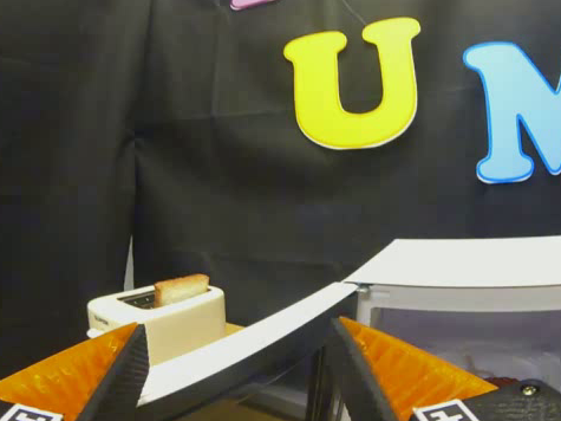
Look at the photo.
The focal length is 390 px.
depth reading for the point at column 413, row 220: 27.3 in
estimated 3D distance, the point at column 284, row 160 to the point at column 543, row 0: 27.7 in
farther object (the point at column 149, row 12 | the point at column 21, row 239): The point at column 149, row 12
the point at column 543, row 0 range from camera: 21.0 in
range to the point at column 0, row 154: 27.0 in
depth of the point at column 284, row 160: 32.2 in
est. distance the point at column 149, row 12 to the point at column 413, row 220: 39.7 in
